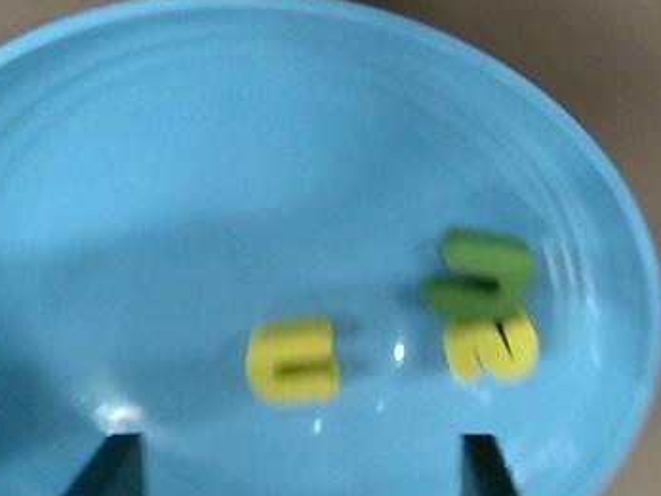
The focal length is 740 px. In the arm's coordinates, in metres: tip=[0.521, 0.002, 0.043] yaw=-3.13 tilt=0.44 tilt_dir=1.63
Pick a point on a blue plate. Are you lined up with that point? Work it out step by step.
Blue plate: at (20, 216)
Spot straight below the gripper: (306, 349)
Error right in the picture ≈ -0.068 m
Error up in the picture ≈ 0.041 m
Picture right, in the arm's axes = (cos(yaw), sin(yaw)) = (cos(-3.13), sin(-3.13)) = (-1.000, -0.012)
Picture up, in the arm's axes = (-sin(yaw), cos(yaw)) = (0.012, -1.000)
Move = error right × picture right + error up × picture up = -0.068 × (-1.000, -0.012) + 0.041 × (0.012, -1.000) = (0.068, -0.040) m
New position = tip + move = (0.521, 0.002) + (0.068, -0.040) = (0.589, -0.038) m
Length of the move = √(0.068² + (-0.040)²) = 0.079 m
Lined up (within 0.02 m)? 0.079 ≥ 0.02, so no
